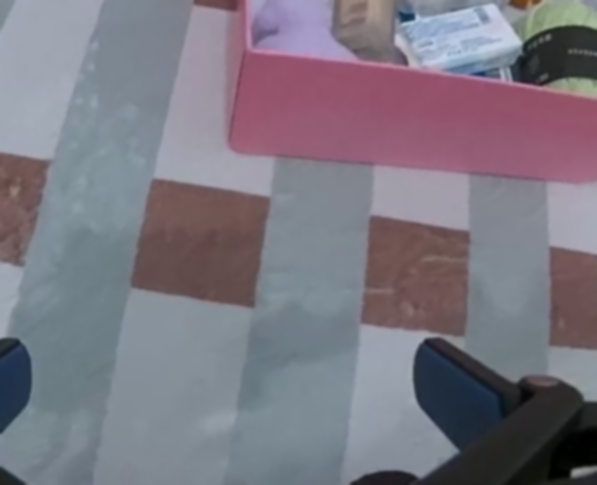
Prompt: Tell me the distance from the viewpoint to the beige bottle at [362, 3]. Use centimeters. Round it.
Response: 37

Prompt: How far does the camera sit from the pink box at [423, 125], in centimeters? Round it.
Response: 33

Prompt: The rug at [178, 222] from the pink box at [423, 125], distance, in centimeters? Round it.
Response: 15

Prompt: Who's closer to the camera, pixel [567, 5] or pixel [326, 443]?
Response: pixel [326, 443]

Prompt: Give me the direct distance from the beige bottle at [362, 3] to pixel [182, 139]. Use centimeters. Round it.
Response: 15

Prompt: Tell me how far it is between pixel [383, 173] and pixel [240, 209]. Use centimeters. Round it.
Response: 10

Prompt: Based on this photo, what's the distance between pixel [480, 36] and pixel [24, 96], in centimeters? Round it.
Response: 30

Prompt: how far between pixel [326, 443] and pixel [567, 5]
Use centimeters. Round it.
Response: 33

